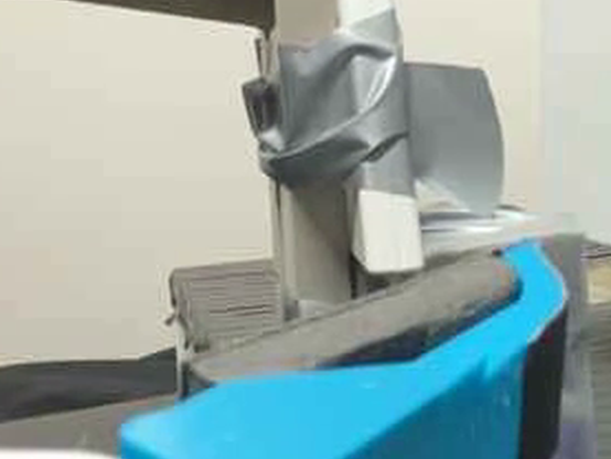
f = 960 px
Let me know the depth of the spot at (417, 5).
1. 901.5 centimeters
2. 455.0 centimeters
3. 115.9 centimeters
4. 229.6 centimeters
3
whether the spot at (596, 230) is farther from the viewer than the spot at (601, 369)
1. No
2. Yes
2
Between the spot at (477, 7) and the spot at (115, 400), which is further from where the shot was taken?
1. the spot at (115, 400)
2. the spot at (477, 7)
2
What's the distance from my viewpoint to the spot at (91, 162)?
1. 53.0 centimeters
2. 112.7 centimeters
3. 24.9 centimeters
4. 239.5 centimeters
2
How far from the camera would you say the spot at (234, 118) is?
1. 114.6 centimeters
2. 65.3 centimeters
1
